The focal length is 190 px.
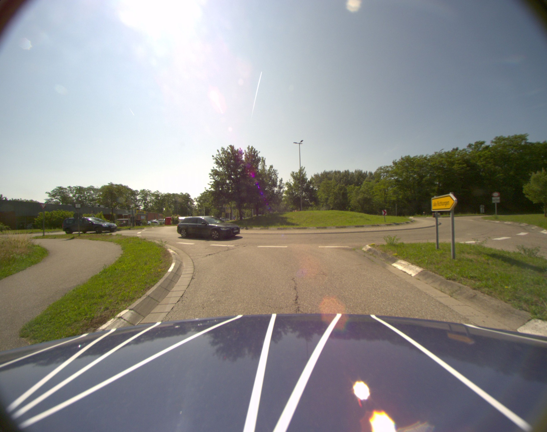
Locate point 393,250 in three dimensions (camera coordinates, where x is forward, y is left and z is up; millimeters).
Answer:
(6990, -4327, -1191)

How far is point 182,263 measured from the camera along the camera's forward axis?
6.90 m

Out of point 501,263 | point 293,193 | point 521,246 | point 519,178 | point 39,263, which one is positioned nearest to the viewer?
point 501,263

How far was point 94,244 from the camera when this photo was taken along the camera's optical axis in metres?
12.0

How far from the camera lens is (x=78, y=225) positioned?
1871 cm

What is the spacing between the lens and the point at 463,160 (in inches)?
1647

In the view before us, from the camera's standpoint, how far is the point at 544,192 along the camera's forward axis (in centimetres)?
2421

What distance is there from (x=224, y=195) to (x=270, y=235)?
39.5ft

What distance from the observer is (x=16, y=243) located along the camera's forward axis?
30.8 ft

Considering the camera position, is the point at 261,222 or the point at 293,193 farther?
the point at 293,193

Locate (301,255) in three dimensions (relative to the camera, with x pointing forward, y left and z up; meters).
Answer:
(7.77, -1.09, -1.53)

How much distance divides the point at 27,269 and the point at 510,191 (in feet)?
218

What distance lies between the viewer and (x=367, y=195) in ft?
136

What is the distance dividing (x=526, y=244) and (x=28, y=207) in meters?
70.5

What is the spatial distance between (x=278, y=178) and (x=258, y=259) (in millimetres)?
29742

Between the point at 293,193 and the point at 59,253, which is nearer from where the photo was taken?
the point at 59,253

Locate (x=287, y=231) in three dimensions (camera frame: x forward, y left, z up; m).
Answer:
(15.30, -1.03, -1.07)

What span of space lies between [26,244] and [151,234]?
7479mm

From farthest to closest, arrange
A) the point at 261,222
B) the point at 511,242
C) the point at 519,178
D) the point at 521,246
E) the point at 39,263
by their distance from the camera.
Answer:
the point at 519,178
the point at 261,222
the point at 511,242
the point at 521,246
the point at 39,263

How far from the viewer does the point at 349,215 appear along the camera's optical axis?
22187mm

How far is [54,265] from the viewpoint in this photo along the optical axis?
7.23 m

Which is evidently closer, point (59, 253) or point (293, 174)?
point (59, 253)

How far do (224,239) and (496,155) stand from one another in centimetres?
6199
